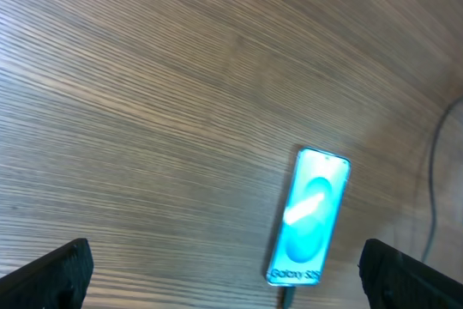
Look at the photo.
TCP to the phone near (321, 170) along tool axis: 18 centimeters
lateral correction for the phone: right
